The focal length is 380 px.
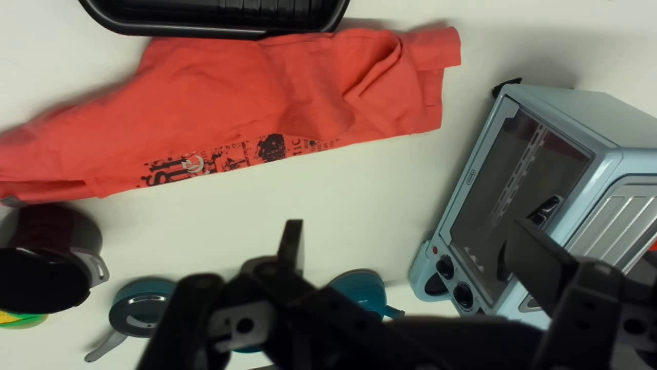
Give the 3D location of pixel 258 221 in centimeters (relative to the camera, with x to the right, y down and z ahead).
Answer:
(-10.7, 5.2, 56.0)

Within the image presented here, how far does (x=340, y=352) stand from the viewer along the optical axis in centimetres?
8.2

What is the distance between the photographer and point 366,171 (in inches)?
22.04

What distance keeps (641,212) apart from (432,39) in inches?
12.46

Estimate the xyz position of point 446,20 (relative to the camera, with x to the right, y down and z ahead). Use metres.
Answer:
(0.139, -0.198, 0.450)

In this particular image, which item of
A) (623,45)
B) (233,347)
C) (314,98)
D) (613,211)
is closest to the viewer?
(233,347)

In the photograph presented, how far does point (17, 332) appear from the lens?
1.860 feet

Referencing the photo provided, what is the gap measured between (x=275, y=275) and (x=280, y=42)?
0.311 metres

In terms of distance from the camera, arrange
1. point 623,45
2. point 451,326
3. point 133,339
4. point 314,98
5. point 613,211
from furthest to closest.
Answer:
point 133,339 → point 623,45 → point 613,211 → point 314,98 → point 451,326

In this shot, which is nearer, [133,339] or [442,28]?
[442,28]

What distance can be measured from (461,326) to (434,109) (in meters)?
0.453

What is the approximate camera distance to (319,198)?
567 millimetres

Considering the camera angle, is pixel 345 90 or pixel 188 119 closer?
pixel 188 119

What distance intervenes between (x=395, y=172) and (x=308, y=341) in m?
0.497

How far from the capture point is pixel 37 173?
402mm

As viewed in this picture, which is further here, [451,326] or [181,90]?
[181,90]

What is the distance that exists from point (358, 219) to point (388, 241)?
93 mm

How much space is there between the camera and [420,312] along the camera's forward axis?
86.2cm

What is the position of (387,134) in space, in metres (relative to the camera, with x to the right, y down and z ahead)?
(0.078, -0.071, 0.518)

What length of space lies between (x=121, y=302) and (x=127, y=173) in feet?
0.717

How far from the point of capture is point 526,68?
0.526 metres

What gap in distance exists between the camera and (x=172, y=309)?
0.320 ft

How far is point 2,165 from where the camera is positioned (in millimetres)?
386
